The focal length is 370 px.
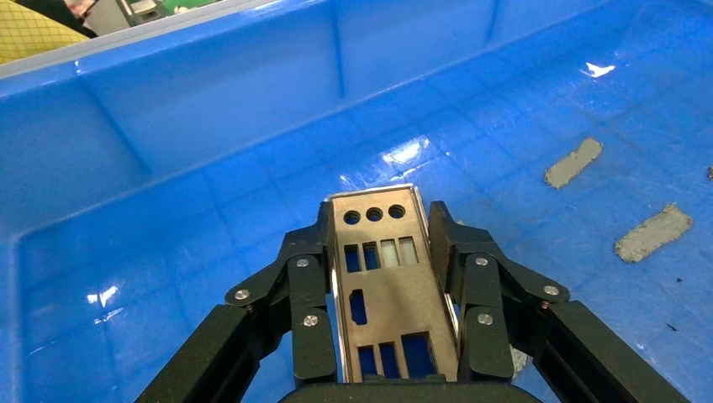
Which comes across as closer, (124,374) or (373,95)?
(124,374)

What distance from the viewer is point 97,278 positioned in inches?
7.22

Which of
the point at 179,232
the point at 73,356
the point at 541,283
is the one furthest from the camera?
the point at 179,232

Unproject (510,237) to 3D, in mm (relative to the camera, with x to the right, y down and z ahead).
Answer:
(79, 16, 187)

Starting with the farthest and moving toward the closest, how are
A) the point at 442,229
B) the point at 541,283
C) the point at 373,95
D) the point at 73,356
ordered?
the point at 373,95 > the point at 73,356 > the point at 442,229 > the point at 541,283

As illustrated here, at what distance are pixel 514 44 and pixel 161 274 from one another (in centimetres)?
29.4

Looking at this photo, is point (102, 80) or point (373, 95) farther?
point (373, 95)

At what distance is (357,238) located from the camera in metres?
0.167

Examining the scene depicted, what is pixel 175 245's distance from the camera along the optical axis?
193 mm

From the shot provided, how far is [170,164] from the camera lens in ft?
0.694

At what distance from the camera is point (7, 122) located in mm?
157

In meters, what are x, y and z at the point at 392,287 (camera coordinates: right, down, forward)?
(0.015, 0.034, 0.153)

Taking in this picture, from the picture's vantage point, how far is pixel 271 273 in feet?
0.382

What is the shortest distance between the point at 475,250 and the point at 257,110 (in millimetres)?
152

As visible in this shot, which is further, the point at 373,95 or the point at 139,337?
the point at 373,95

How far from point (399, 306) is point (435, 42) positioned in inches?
7.34

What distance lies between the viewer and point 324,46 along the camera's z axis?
0.208m

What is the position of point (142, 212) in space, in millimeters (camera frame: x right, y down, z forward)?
(-121, 4, 205)

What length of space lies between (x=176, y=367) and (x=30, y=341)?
13.9cm

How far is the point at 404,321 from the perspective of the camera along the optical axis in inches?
5.72

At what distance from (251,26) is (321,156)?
3.14 inches

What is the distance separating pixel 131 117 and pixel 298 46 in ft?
0.307

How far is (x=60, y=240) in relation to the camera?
0.196 meters
